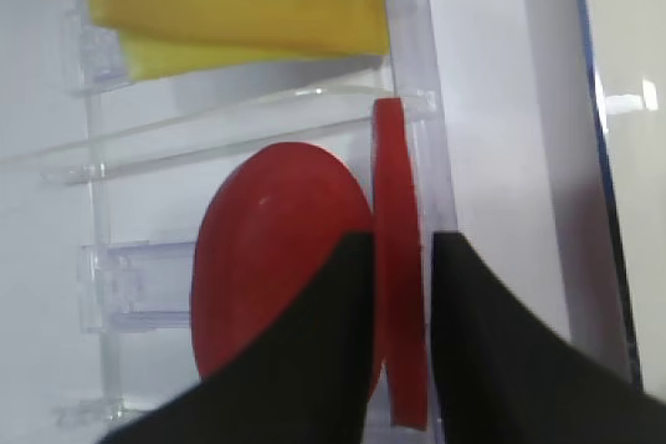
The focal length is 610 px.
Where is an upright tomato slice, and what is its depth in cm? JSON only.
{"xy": [401, 239], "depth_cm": 11.4}
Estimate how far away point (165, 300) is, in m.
0.263
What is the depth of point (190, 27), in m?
0.157
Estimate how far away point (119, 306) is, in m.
0.276
